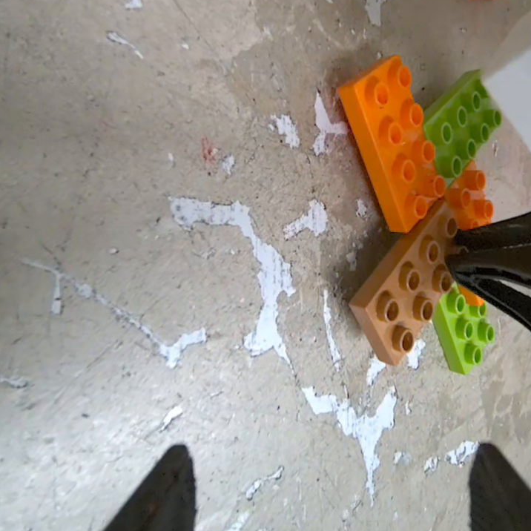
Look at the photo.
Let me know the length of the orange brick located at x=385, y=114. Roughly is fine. I'd put the orange brick located at x=385, y=114 at 63 millimetres.
